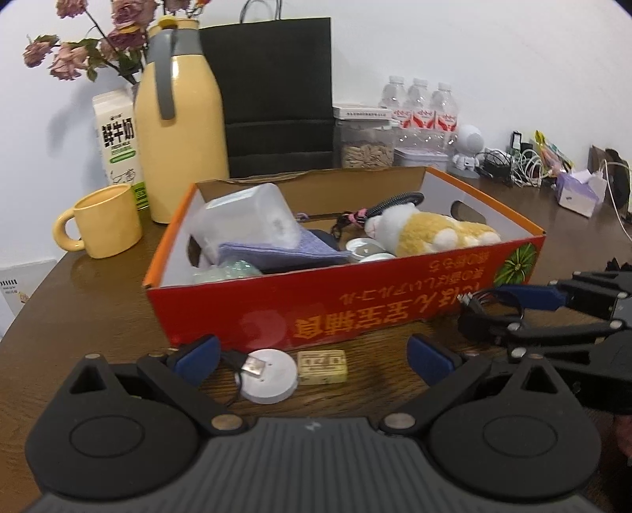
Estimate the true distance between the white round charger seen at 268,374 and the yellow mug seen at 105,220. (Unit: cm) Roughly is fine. Roughly 30 cm
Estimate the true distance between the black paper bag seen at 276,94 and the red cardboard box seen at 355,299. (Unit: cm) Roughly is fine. Roughly 43 cm
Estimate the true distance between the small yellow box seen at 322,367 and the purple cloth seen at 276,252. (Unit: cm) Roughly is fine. Roughly 8 cm
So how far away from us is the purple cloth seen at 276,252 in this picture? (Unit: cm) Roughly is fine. Roughly 20 cm
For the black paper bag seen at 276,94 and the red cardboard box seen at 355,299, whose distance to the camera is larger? The black paper bag
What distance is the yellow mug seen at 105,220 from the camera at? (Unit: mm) Roughly 306 mm
